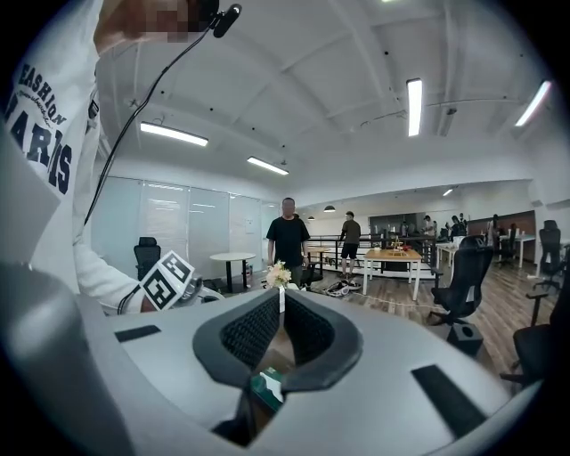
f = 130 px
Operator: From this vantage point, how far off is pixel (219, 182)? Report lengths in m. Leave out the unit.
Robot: 3.424
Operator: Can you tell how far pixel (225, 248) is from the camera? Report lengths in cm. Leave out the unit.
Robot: 340.2
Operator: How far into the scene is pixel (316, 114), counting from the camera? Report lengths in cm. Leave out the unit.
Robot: 243.8
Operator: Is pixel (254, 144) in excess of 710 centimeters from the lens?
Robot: no
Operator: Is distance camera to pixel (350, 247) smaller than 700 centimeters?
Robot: yes
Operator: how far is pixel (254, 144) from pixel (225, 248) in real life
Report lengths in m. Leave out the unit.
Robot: 2.833
